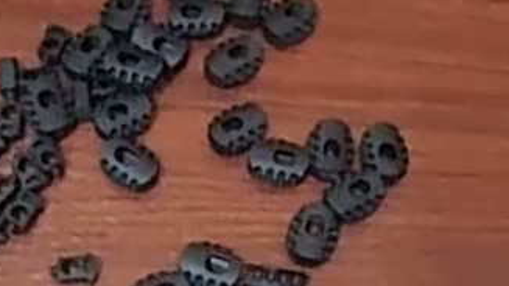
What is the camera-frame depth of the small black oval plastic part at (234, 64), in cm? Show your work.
Opposite edges: (204, 60), (264, 60)
True size across the view ~ 2.3 cm
Apparent size = 264 - 204 = 60 px
Focal length ~ 1010 px
Depth = focal length * true size / apparent size = 1010 * 2.3 / 60 = 38.7 cm
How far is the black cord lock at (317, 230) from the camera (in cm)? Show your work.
Opposite edges: (313, 201), (313, 267)
True size across the view ~ 2.4 cm
Apparent size = 267 - 201 = 66 px
Depth = focal length * true size / apparent size = 1010 * 2.4 / 66 = 36.7 cm
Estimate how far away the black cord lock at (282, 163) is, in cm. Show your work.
Opposite edges: (245, 162), (310, 162)
True size across the view ~ 2.4 cm
Apparent size = 310 - 245 = 65 px
Depth = focal length * true size / apparent size = 1010 * 2.4 / 65 = 37.3 cm
